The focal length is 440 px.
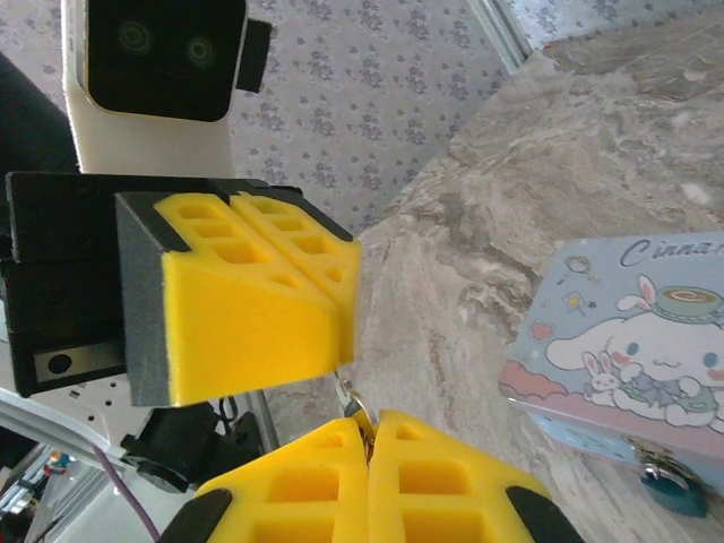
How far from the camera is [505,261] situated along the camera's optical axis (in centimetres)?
46.5

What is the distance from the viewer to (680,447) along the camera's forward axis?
0.196 metres

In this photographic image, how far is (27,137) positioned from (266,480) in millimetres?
179

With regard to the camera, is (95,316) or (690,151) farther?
(690,151)

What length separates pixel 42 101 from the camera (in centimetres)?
18.5

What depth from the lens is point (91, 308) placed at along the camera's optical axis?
13.1 centimetres

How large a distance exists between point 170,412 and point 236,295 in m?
0.412

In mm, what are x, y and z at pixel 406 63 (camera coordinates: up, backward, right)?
(358, -756, 74)

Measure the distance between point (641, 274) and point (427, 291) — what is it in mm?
276

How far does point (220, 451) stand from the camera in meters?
0.478

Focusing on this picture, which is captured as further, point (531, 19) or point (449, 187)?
point (531, 19)

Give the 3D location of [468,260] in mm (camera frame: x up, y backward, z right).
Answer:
(13, -507, 121)

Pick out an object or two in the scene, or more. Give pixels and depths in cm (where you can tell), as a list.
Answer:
- key (355,402)
- light-blue cartoon tin (628,339): 24.3 cm
- dark teal padlock (668,484): 22.9 cm

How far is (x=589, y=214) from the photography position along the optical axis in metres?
0.429

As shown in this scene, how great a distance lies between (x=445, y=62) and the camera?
78.0cm

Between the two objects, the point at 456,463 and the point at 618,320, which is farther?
the point at 618,320

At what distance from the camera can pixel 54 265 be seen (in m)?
0.123

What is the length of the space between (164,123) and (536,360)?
0.241 metres
